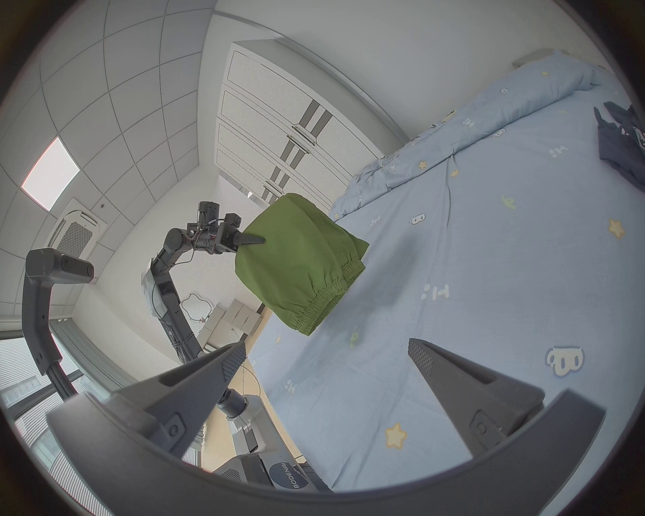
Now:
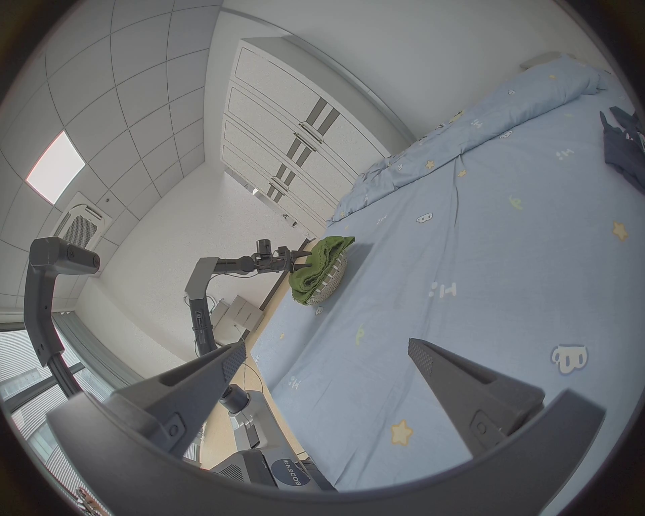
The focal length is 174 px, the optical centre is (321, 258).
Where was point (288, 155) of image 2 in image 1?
[281, 158]
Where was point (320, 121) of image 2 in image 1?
[313, 123]
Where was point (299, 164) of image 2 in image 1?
[293, 167]
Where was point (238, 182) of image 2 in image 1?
[232, 185]
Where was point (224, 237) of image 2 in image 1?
hidden
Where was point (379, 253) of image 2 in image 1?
[372, 255]
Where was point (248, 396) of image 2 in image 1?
[245, 401]
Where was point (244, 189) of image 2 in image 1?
[239, 192]
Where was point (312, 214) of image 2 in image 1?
hidden
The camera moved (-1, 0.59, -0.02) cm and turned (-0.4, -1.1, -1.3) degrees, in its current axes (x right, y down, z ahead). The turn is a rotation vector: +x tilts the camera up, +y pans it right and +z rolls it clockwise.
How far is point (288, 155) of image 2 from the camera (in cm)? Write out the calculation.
Same point in image 1: (281, 158)
Lens distortion: too large to triangulate
Depth ≈ 150.1 cm
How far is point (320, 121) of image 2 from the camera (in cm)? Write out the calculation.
Same point in image 1: (313, 123)
Lens distortion: too large to triangulate
Depth ≈ 109.2 cm
